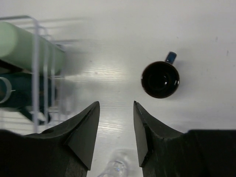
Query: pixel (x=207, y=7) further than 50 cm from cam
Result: No.
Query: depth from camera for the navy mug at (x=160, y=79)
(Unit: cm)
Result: 31.4 cm.
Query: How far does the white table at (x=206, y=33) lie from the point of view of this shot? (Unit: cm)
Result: 30.7 cm.
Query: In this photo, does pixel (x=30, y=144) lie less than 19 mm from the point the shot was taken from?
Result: No.
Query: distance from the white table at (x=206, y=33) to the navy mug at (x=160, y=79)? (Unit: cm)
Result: 13.9 cm.
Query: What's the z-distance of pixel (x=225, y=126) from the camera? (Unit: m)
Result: 0.299 m.
